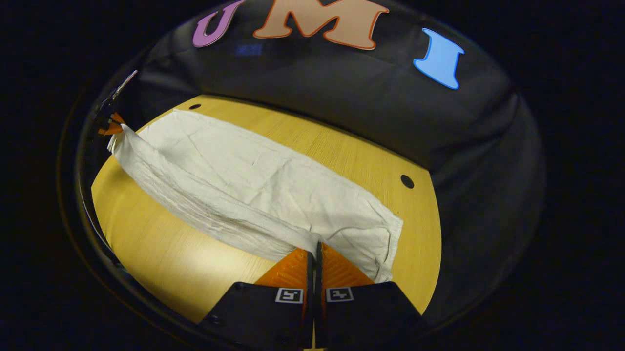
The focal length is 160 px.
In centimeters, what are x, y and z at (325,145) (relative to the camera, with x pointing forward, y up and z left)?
(44.6, 11.4, -3.6)

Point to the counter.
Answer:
(161, 253)

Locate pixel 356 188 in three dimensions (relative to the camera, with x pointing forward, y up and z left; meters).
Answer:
(0.350, -0.025, -0.098)

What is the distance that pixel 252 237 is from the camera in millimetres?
209

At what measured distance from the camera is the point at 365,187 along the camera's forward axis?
1.206 ft

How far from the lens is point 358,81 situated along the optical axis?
1.114 feet

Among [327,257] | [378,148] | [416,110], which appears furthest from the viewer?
[378,148]

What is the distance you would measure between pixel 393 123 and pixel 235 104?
0.570m

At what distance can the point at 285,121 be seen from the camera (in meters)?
0.484

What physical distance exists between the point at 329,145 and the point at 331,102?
15.2 cm

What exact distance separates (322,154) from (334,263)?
343 millimetres

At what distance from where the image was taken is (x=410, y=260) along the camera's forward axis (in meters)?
0.258

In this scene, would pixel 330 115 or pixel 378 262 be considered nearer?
pixel 378 262

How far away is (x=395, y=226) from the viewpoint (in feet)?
0.980

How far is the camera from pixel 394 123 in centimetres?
40.5

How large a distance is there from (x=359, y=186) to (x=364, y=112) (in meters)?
0.258

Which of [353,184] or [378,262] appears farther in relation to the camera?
[353,184]

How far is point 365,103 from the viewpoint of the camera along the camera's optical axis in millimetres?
386

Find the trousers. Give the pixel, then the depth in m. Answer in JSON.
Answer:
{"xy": [254, 187], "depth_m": 0.287}
